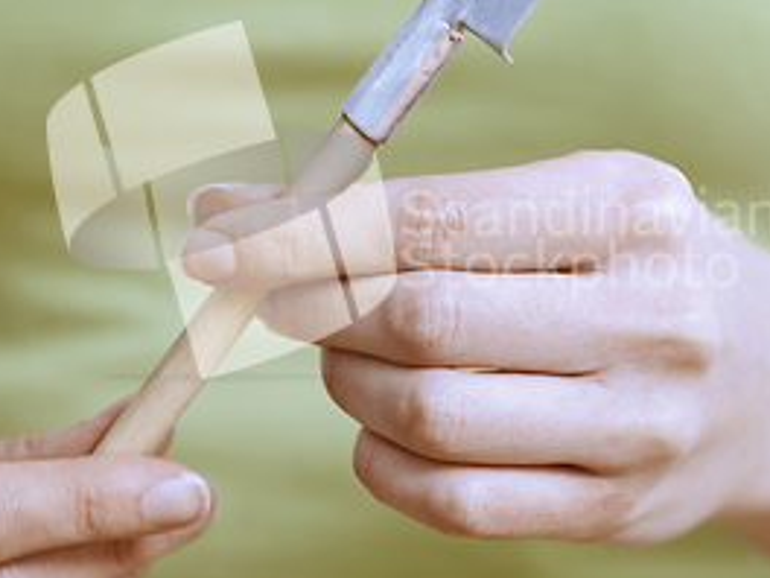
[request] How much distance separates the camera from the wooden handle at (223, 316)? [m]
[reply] Roughly 0.231 m.
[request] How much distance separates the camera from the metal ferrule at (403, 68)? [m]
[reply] Roughly 0.229 m.
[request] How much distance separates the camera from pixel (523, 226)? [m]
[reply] Roughly 0.235 m.
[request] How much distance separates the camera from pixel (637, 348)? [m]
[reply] Roughly 0.243 m.
